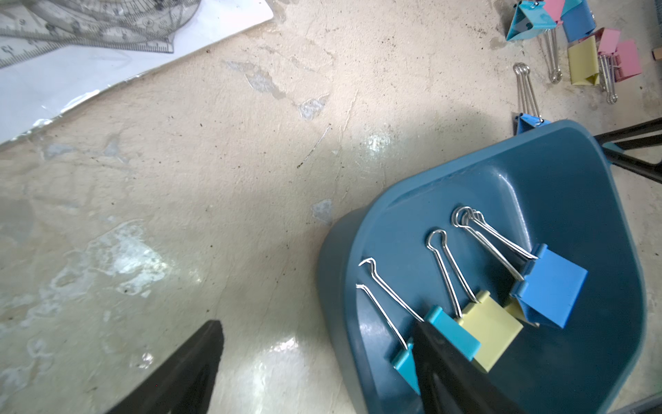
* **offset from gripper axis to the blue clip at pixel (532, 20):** Right: 0.21 metres; up: 0.14 metres.
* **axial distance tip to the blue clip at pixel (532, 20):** 0.23 metres.
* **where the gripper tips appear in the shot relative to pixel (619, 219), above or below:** Below.
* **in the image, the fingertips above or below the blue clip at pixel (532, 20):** Below.
